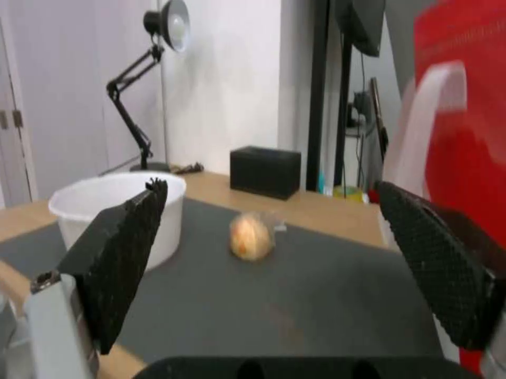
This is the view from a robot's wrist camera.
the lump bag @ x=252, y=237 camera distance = 466 mm
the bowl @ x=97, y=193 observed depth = 533 mm
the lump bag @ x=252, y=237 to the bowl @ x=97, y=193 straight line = 335 mm
